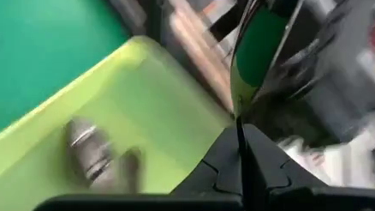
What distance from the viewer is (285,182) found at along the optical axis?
0.06 meters

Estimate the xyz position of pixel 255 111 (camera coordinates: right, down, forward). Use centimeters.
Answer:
(6.8, 0.6, 27.3)

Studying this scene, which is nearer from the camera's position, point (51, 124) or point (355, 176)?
point (51, 124)

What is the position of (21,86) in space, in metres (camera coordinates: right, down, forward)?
(-0.118, -0.013, 0.204)

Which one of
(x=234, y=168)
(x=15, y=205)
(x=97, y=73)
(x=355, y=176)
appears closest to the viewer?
(x=234, y=168)

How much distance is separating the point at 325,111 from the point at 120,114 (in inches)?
7.07

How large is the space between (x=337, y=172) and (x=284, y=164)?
3135mm

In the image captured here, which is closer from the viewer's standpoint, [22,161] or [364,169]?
[22,161]

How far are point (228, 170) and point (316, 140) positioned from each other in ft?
0.69

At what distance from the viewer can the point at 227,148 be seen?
0.08 m

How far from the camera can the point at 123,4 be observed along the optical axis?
31.2 cm

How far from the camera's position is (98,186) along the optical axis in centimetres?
19.7

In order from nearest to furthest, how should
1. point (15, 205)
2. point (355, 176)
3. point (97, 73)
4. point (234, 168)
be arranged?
point (234, 168) < point (15, 205) < point (97, 73) < point (355, 176)

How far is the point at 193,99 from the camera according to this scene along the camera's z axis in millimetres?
234

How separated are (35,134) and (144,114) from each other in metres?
0.09

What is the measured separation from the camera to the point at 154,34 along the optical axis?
294 millimetres

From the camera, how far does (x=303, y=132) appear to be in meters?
0.25

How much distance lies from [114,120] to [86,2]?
14.3 cm

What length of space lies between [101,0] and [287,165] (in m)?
0.30

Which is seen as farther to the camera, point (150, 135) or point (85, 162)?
point (150, 135)

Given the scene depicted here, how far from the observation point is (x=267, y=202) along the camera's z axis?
66mm

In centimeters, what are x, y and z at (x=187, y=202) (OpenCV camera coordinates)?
(0.0, 1.2, 3.5)

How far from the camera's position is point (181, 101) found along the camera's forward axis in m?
0.24
